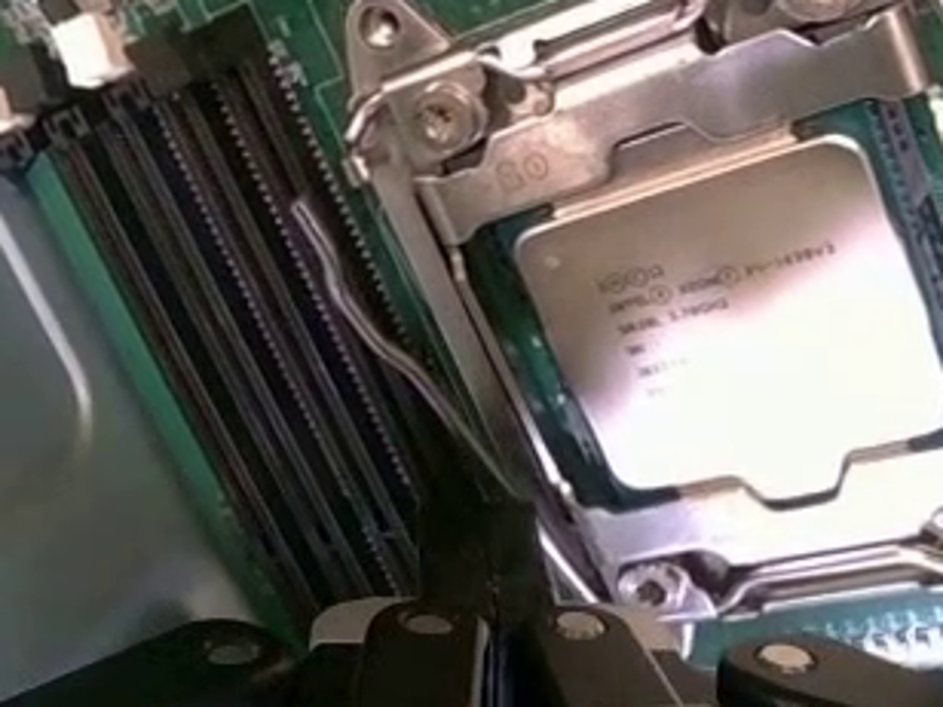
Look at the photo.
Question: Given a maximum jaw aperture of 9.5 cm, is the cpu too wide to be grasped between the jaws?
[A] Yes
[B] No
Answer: B

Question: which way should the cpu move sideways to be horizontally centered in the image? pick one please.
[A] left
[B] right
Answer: A

